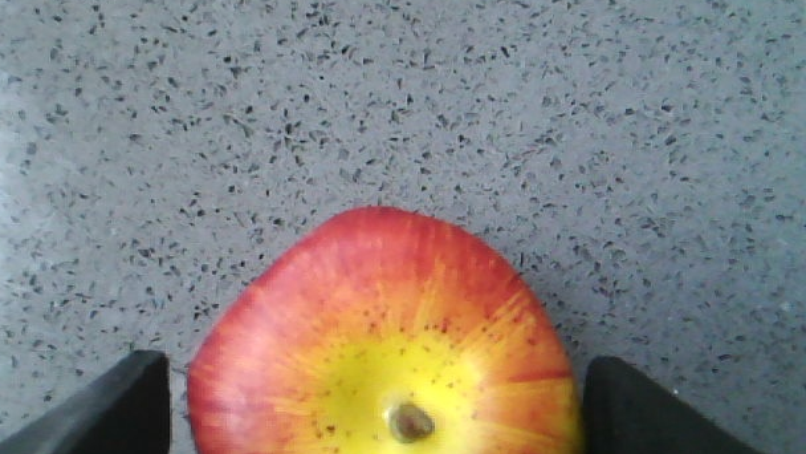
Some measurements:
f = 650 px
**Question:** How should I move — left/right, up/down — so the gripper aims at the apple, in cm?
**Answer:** Shift 0.0 cm to the right and 1.4 cm up.

